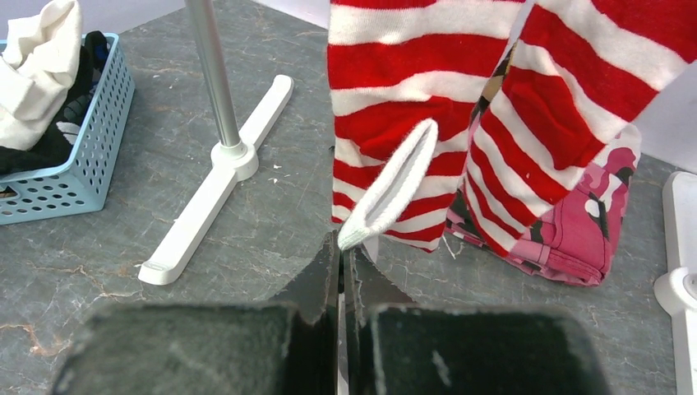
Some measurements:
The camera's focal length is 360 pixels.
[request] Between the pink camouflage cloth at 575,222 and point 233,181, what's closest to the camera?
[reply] the pink camouflage cloth at 575,222
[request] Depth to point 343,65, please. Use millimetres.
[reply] 139 mm
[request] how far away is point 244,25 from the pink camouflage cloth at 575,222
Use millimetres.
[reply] 693 mm
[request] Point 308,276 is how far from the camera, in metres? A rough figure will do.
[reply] 0.10 m
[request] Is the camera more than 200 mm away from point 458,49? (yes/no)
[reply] no
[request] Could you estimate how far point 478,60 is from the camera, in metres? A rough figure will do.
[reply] 0.14 m
